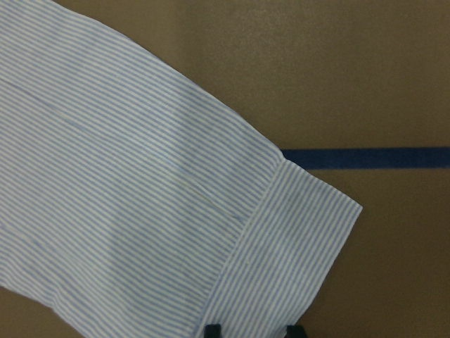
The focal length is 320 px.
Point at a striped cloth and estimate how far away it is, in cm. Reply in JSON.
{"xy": [157, 220], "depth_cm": 16.3}
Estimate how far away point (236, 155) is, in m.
0.162
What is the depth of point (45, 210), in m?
0.172
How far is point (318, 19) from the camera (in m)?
0.163
